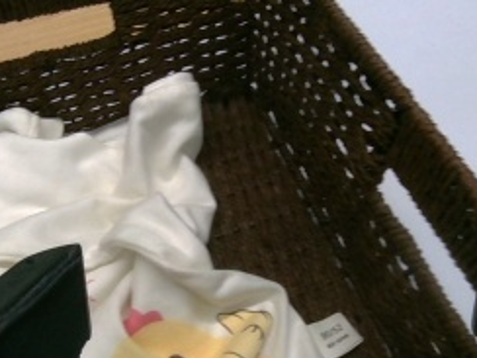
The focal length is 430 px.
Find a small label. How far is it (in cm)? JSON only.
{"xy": [333, 331], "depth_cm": 22.4}
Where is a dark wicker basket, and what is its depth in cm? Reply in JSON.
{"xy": [317, 122], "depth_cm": 22.3}
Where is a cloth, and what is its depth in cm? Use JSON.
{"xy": [200, 333], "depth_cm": 20.8}
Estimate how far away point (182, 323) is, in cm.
20.5
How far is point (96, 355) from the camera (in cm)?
18.4
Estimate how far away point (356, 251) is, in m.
0.23
